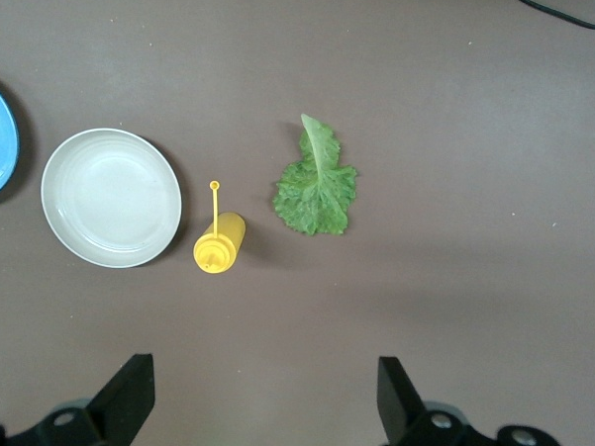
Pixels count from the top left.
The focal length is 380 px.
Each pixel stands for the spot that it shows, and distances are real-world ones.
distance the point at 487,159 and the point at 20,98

26.3 in

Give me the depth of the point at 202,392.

24.6 in

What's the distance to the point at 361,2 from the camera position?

20.0 in

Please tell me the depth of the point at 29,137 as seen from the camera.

21.3 in

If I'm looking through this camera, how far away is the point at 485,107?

21.1 in

